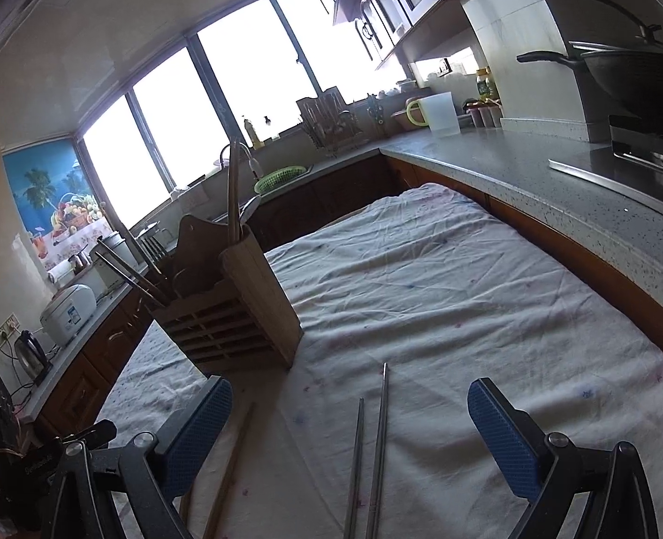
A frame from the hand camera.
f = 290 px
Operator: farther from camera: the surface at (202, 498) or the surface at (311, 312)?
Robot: The surface at (311, 312)
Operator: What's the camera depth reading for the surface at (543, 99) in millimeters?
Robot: 438 millimetres
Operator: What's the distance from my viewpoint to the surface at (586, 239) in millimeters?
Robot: 188 millimetres
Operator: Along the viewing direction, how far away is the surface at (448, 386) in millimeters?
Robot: 182 millimetres
